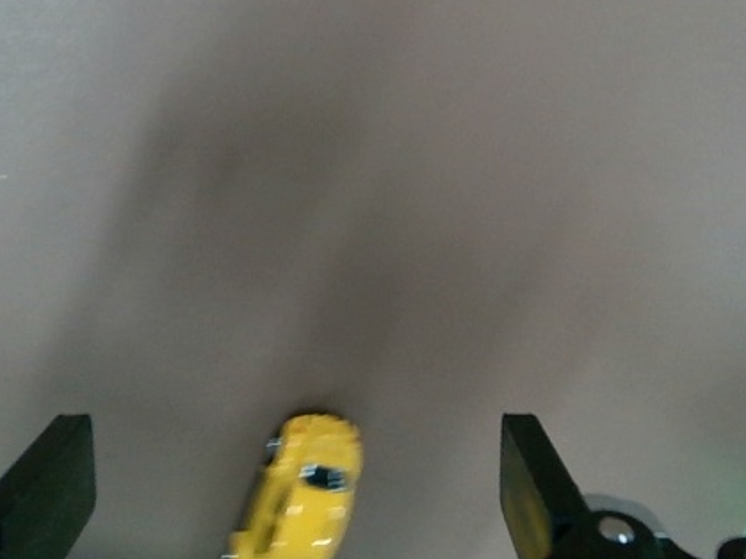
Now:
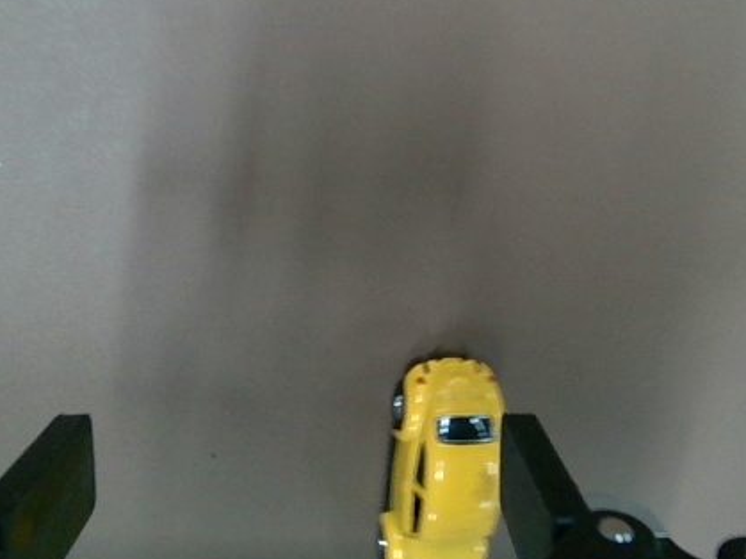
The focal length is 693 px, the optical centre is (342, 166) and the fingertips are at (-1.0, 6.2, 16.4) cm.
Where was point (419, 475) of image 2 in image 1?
[279, 507]
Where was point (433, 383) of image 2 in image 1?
[310, 434]
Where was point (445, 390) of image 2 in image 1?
[318, 442]
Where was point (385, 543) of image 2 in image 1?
[231, 557]
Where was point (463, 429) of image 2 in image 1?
[323, 477]
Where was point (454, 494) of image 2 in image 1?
[302, 528]
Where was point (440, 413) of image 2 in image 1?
[309, 460]
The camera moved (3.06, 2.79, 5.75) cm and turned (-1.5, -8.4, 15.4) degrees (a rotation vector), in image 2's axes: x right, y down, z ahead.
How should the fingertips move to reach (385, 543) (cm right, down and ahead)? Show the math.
In image 1: (231, 557)
Lens distortion: small
Without the rotation = (231, 557) rotated by (1.5, 8.4, -15.4) degrees = (436, 535)
Shift in x = 436 - 385 = 51 px
Pixels from centre = 436 - 342 = 94 px
Depth = (focal length * move right - pixels from centre * move ahead) / shift = (693 * 3.06 - 94 * 5.75) / 51 = (2120.58 - 540.5) / 51 = 1580.08 / 51 = 31.0 cm
Right of the camera ≈ 2.0 cm
Down from the camera ≈ 17.1 cm
From the fingertips = (right, down, depth) - fingertips = (2.0, 17.1, 31.0) - (-1.0, 6.2, 16.4) = (3.0, 10.9, 14.6) cm
Between the fingers? no
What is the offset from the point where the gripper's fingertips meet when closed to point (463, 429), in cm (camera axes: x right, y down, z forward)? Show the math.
In image 1: (323, 477)
Lens distortion: small
Without the rotation = (323, 477) rotated by (1.5, 8.4, -15.4) degrees = (505, 440)
Shift in x = 505 - 463 = 42 px
Pixels from centre = 505 - 342 = 163 px
Depth = (focal length * move right - pixels from centre * move ahead) / shift = (693 * 3.06 - 163 * 5.75) / 42 = (2120.58 - 937.25) / 42 = 1183.33 / 42 = 28.2 cm
Right of the camera ≈ 5.0 cm
Down from the camera ≈ 10.8 cm
From the fingertips = (right, down, depth) - fingertips = (5.0, 10.8, 28.2) - (-1.0, 6.2, 16.4) = (6.0, 4.6, 11.8) cm
Between the fingers? no
